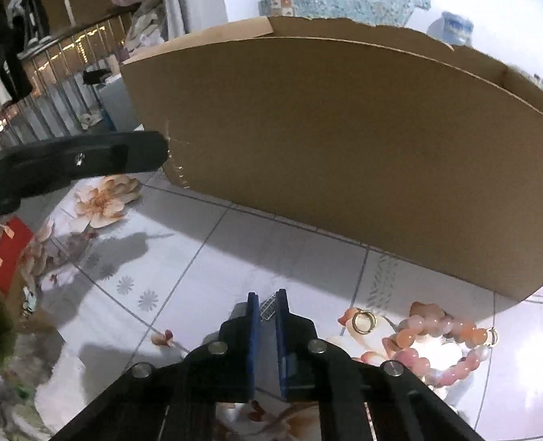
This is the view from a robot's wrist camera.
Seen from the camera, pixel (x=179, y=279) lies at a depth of 5.7 in.
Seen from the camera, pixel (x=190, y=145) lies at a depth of 5.9 in.
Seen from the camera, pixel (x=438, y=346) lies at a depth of 3.9 in.
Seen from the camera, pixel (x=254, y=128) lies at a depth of 4.6 in.
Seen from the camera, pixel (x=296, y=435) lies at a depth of 3.2 in.
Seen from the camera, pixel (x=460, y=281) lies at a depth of 4.7 in.
